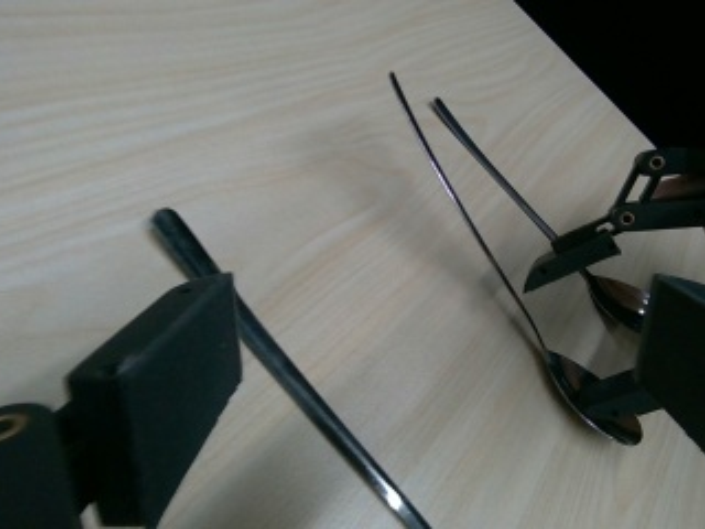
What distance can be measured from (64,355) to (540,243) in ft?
0.714

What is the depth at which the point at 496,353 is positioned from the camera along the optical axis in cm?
19.6

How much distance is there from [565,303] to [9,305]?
8.78 inches

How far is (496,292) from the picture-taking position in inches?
8.51

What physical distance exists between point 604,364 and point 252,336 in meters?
0.173

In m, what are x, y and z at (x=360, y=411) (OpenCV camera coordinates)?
(0.003, 0.048, 0.157)

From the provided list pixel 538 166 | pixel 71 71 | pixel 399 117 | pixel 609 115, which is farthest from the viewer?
pixel 609 115

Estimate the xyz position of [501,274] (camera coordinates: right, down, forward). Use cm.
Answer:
(6.8, 0.5, 21.4)

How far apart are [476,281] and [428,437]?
0.262 feet

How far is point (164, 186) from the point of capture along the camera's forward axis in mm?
169

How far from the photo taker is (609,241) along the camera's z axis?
0.565 feet

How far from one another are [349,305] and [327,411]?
0.135 ft

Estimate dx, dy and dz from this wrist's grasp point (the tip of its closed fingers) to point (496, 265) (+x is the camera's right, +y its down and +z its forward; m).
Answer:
(0.046, -0.007, 0.103)

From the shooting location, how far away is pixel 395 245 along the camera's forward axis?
0.203 meters

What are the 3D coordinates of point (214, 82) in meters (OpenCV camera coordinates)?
(-0.057, -0.076, 0.205)

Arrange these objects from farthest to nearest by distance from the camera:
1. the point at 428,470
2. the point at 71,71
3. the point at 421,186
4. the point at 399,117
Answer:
1. the point at 399,117
2. the point at 421,186
3. the point at 71,71
4. the point at 428,470

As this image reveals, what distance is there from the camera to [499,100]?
1.048ft

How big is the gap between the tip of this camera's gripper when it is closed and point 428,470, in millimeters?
75

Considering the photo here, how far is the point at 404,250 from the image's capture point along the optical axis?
20.4 centimetres

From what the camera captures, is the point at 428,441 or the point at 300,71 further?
the point at 300,71

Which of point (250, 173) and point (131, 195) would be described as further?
point (250, 173)

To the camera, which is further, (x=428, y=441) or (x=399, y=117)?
(x=399, y=117)

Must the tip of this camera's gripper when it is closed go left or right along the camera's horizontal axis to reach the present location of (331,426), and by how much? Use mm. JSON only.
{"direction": "left", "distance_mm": 26}

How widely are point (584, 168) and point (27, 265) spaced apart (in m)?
0.322

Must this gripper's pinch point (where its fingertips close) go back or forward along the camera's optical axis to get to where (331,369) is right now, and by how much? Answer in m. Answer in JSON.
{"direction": "forward", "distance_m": 0.048}

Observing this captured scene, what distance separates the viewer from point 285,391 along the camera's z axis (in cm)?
14.9

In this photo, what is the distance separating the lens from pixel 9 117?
15.8 centimetres
